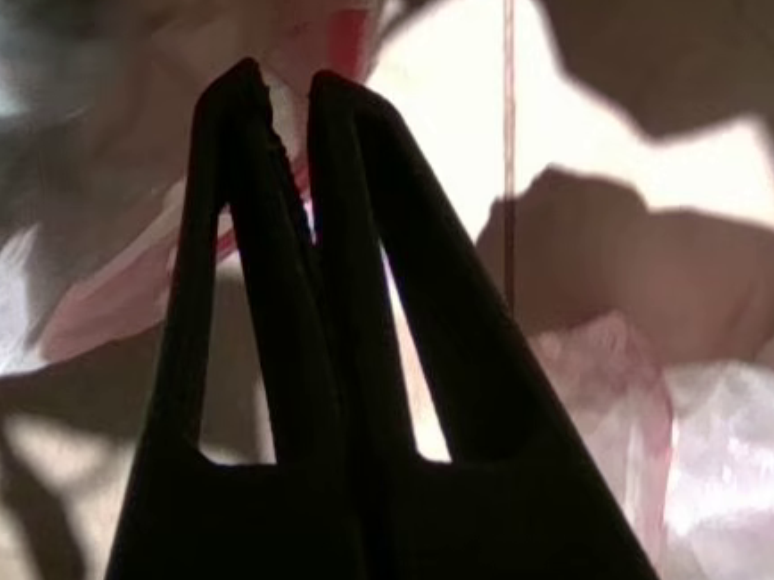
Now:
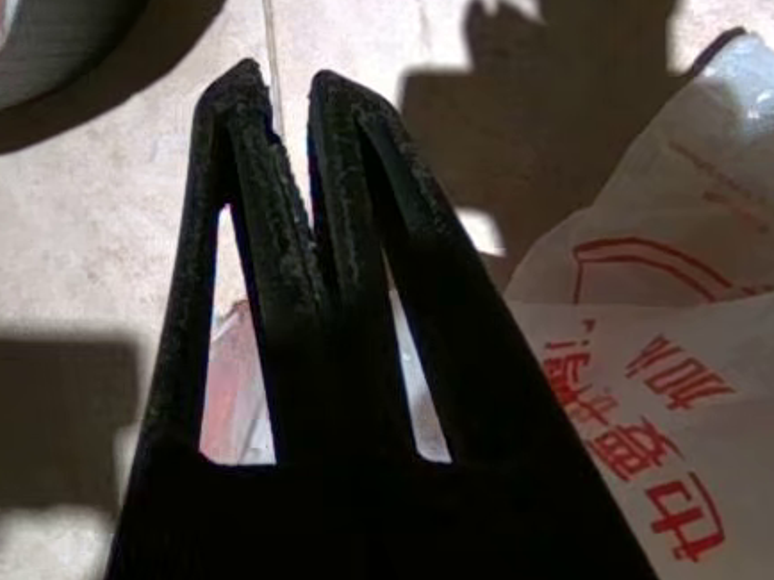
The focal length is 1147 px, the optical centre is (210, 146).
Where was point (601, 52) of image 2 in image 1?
out of view
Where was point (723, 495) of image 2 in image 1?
out of view
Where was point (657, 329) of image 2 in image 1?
out of view
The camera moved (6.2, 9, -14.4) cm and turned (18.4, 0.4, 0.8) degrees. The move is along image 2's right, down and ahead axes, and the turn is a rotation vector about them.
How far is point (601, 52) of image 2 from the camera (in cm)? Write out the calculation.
Match in image 1: out of view, so can't triangulate
Depth ≈ 45.5 cm
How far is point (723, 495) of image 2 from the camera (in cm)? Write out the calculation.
Match in image 1: out of view, so can't triangulate
Depth ≈ 31.4 cm
